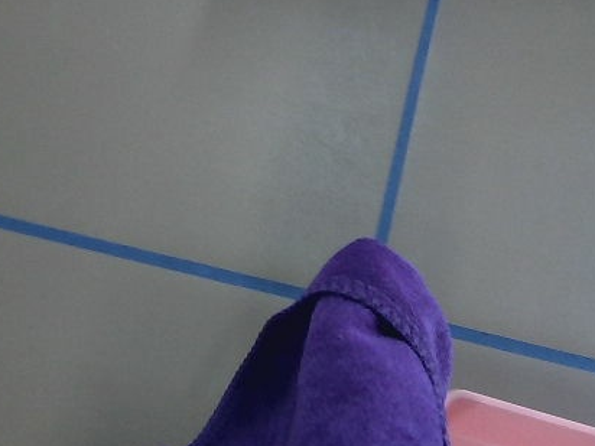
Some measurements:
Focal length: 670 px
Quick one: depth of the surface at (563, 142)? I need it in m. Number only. 0.541
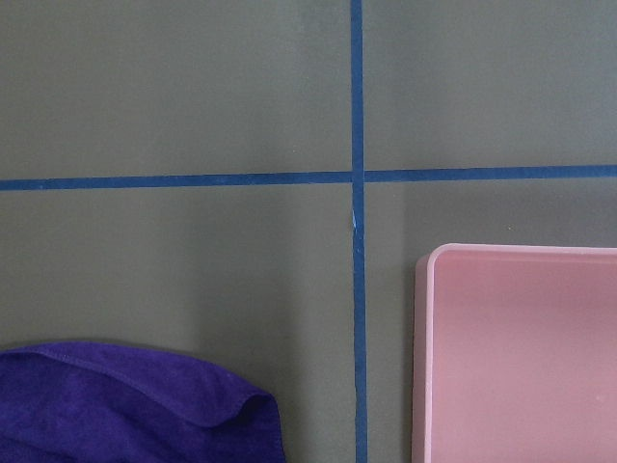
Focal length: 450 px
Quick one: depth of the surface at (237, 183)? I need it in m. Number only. 0.395
